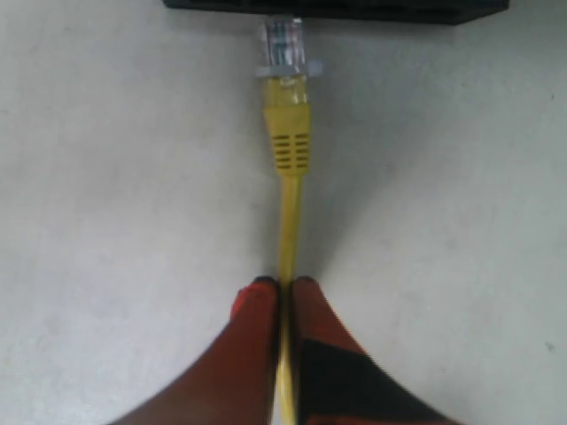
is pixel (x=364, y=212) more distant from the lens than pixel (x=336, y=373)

yes

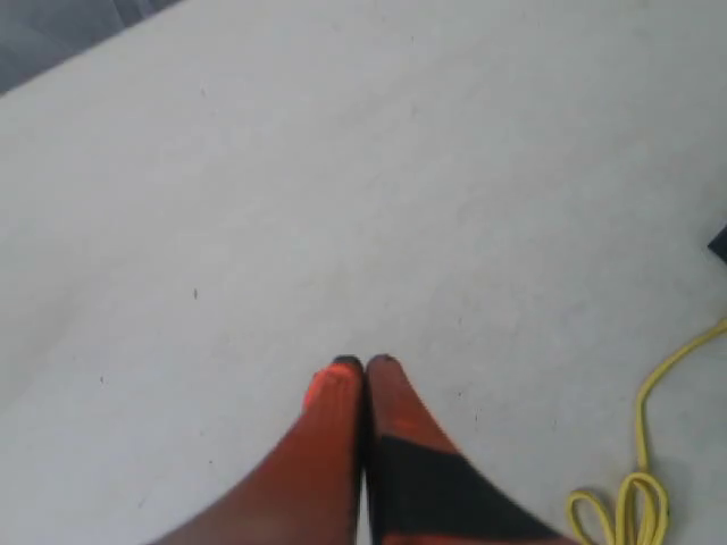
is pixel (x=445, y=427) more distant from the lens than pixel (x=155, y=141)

no

